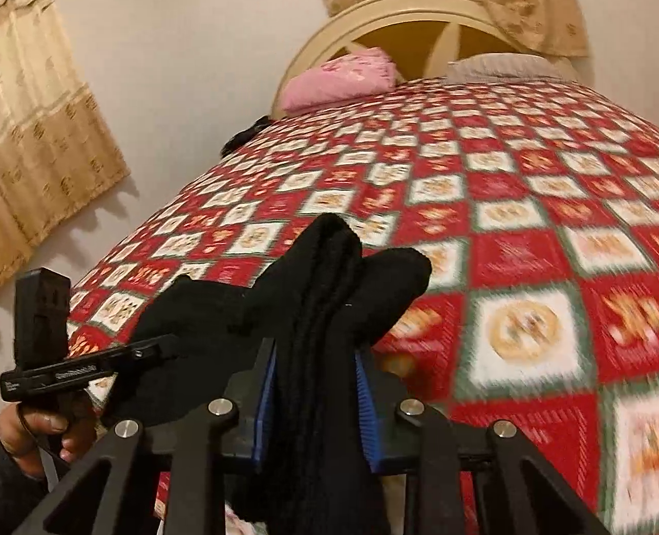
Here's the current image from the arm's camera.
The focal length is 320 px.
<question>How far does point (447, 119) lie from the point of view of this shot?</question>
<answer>71.8 centimeters</answer>
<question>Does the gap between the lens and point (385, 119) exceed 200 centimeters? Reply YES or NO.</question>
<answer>NO</answer>
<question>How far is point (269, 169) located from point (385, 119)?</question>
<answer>39.8 centimeters</answer>
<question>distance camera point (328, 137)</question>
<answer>88.9 centimeters</answer>
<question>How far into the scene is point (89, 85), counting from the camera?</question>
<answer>109.7 centimeters</answer>
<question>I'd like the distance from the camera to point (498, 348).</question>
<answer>17.9 centimeters</answer>
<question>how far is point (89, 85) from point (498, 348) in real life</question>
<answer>194.6 centimeters</answer>
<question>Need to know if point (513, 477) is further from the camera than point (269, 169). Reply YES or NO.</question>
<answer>NO</answer>
